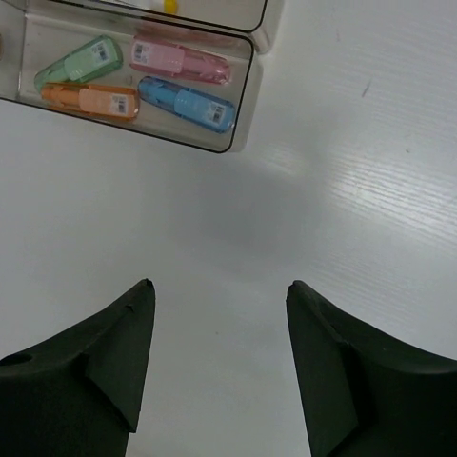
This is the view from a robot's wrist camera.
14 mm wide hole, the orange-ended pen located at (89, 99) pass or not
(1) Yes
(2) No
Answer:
(2) No
